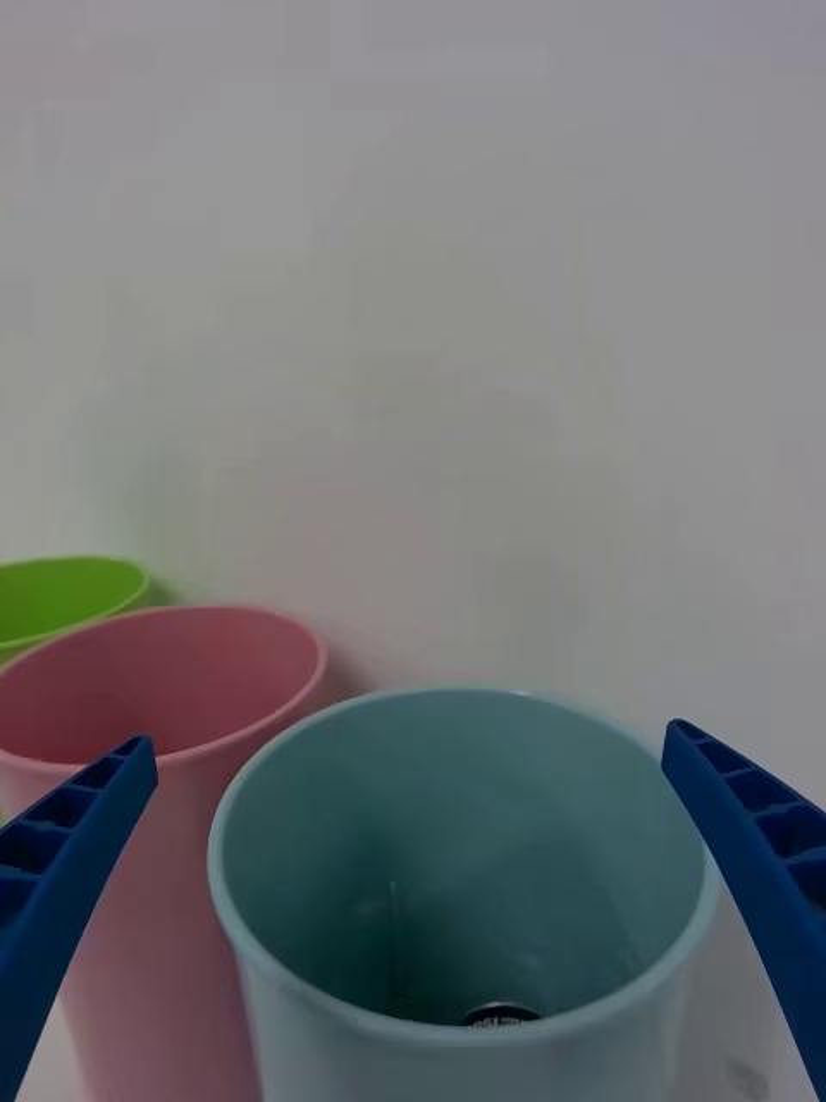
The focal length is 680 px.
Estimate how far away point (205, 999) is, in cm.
30.8
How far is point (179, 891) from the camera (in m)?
0.282
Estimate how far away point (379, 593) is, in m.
0.364
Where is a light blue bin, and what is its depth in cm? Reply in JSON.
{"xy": [343, 1015], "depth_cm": 16.0}
